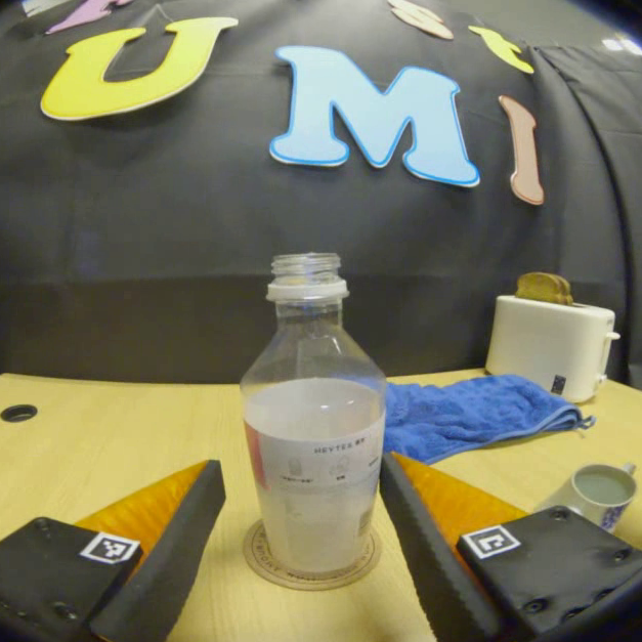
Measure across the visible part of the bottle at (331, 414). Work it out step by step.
Physical size ≈ 5.5 cm
Endpoints: (244, 412), (384, 416)
Size in pixels = √((384 − 244)² + (416 − 412)²) = 140 px
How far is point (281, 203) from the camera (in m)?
0.443
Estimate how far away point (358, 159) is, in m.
0.448
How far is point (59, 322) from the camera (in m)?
0.412
